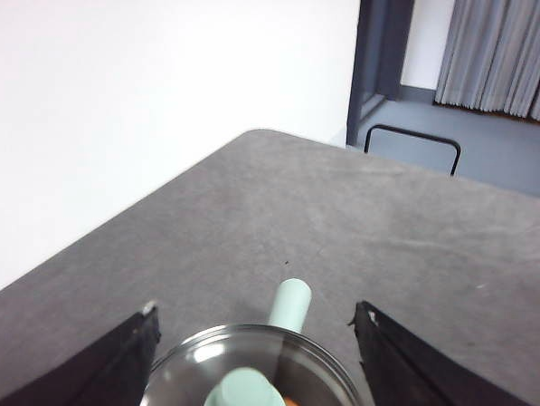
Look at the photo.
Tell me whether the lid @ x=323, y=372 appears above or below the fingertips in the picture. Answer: below
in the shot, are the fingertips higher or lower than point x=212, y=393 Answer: higher
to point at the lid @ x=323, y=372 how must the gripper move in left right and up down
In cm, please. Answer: right: 4.4 and down: 12.4
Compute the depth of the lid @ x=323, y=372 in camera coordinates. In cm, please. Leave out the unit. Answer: 27.9
